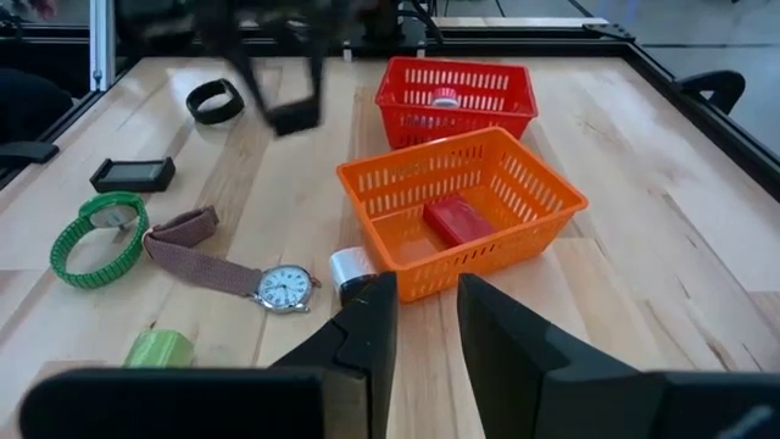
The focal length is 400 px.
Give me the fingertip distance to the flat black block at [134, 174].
36.4 centimetres.
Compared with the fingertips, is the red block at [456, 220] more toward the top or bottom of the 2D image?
Top.
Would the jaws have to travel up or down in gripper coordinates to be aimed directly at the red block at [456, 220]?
Down.
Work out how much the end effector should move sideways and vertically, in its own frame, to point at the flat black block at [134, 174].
Left 25.0 centimetres / down 3.2 centimetres.
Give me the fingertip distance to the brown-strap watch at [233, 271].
22.9 centimetres.
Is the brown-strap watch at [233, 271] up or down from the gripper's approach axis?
Down.
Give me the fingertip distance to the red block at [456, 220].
21.8 centimetres.
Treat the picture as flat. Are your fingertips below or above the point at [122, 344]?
Above.
